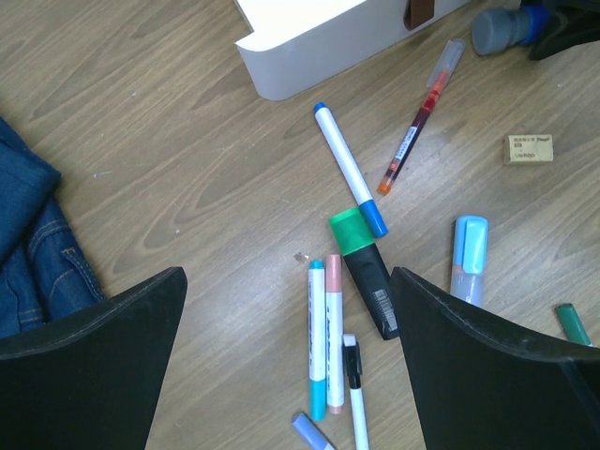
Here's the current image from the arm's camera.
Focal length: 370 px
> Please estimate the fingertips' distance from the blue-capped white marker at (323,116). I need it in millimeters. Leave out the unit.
194
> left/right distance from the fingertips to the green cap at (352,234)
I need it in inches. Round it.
2 to the right
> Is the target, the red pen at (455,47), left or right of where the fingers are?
right
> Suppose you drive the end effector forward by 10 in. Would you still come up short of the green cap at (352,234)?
No
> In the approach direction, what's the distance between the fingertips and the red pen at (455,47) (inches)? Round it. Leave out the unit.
9
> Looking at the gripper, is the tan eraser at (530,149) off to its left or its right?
right
